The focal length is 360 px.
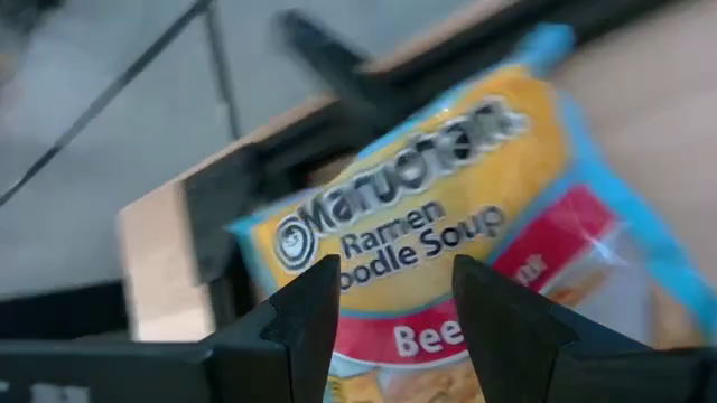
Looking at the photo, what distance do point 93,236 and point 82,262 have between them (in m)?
0.12

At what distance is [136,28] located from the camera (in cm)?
117.6

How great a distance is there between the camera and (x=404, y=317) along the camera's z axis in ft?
0.38

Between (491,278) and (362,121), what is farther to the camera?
(362,121)

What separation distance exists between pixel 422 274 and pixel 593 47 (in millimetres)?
100

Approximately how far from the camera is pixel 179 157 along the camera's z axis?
1.04m

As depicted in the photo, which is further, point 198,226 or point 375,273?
point 198,226

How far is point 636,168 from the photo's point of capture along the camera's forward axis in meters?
0.12

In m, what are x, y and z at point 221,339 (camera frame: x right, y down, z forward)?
(-0.023, 0.022, 0.058)

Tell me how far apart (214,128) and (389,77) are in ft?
3.00

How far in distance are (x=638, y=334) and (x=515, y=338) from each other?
4.8cm

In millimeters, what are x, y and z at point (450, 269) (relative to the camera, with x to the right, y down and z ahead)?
(27, 19, 109)

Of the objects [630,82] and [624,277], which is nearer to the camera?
[624,277]

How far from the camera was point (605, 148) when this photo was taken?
0.12 m

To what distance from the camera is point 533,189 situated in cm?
10.0

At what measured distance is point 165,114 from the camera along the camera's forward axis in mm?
1078

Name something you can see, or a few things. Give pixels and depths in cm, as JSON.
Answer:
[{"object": "blue-edged beef pack", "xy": [448, 258], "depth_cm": 10.9}]

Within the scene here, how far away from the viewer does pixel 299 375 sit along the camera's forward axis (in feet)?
0.21
